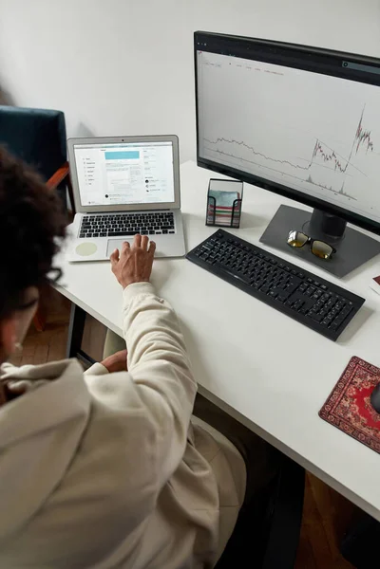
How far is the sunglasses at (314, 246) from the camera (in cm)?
109.2
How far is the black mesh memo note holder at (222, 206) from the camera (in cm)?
116.6
